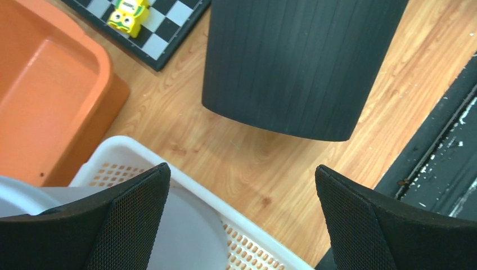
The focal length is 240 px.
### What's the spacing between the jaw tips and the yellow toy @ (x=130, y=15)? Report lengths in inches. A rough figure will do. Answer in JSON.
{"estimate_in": 15}

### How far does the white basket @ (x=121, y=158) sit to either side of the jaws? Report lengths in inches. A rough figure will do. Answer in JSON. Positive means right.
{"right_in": -7}

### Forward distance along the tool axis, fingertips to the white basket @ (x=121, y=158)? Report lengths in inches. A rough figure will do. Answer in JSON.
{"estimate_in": 4}

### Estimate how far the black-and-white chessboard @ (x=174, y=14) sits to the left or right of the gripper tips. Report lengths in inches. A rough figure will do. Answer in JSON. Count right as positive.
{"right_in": -5}

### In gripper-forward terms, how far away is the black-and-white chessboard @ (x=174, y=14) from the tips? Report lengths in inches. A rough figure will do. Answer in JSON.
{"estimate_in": 14}

